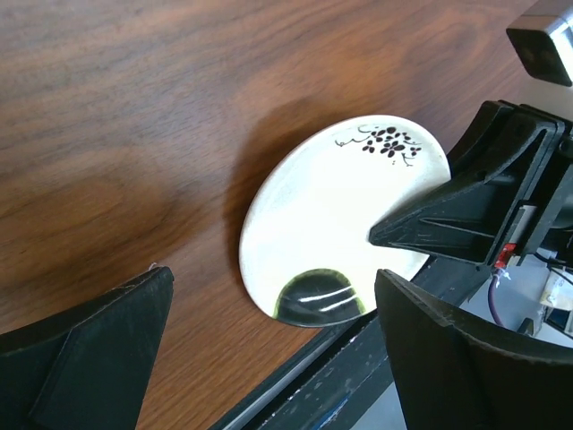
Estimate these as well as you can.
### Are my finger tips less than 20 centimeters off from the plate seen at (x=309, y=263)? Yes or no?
Yes.

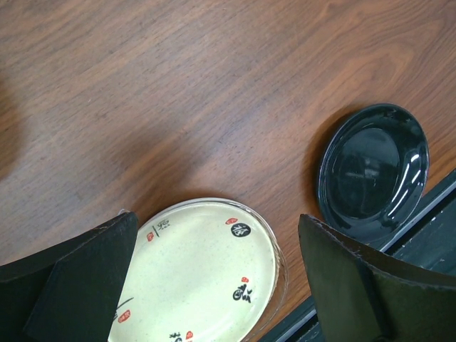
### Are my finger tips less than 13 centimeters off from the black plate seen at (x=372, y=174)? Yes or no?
No.

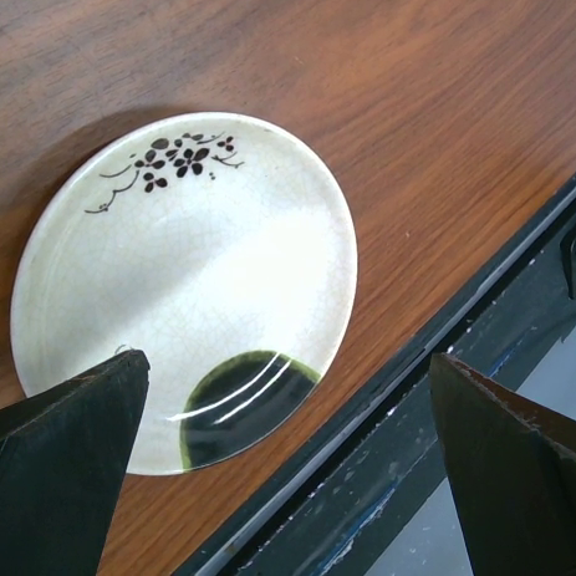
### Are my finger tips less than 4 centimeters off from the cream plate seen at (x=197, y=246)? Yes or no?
No.

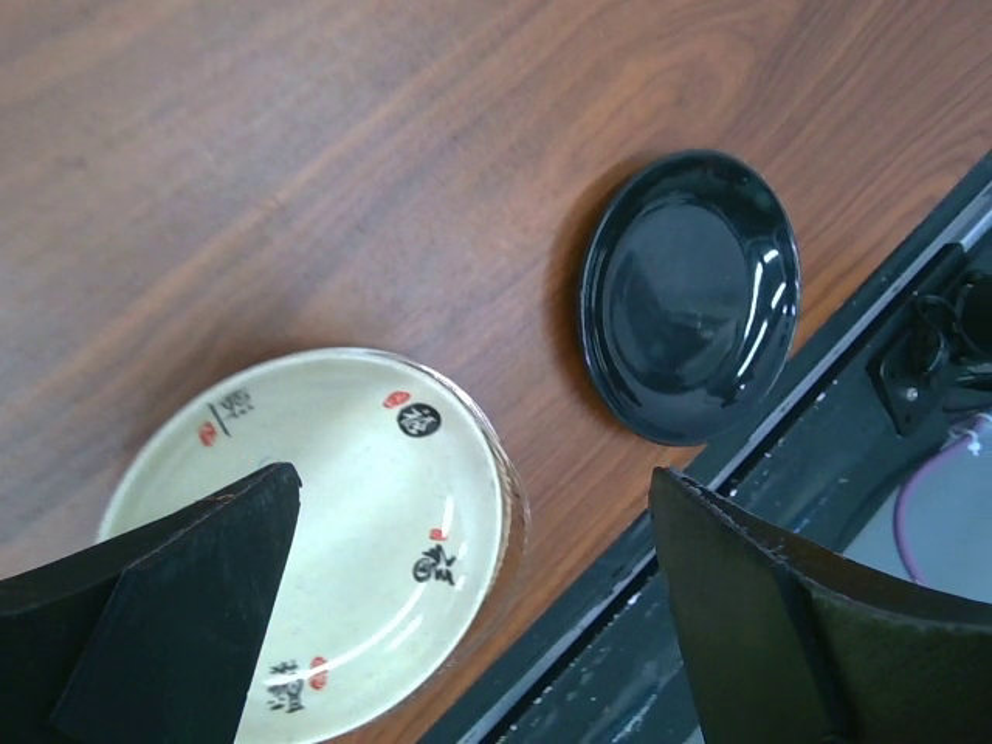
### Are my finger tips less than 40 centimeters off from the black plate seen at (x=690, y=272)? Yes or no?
Yes.

